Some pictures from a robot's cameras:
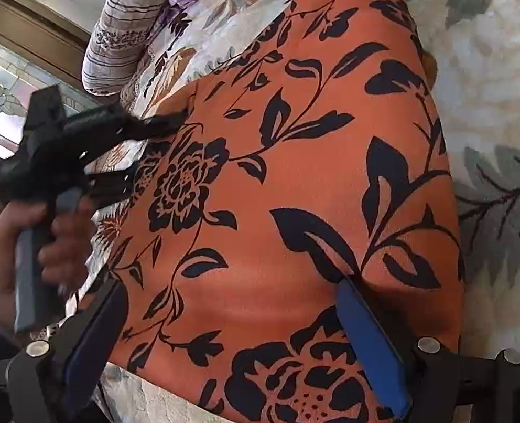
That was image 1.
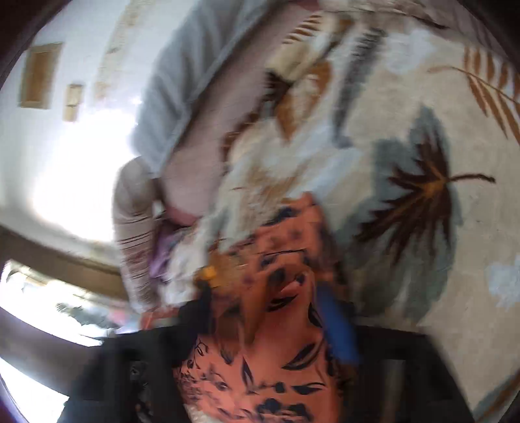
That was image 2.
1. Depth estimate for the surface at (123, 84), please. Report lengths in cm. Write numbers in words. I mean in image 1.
Seventy-eight centimetres
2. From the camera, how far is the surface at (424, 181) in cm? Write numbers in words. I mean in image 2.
Eleven centimetres
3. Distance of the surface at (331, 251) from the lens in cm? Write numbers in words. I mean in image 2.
Sixteen centimetres
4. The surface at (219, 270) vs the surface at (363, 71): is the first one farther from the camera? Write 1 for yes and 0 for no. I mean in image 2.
1
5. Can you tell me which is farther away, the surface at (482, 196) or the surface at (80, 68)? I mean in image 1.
The surface at (80, 68)
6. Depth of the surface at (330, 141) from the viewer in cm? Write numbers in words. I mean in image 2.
Twenty centimetres
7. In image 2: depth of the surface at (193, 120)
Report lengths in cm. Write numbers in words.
Thirty-eight centimetres
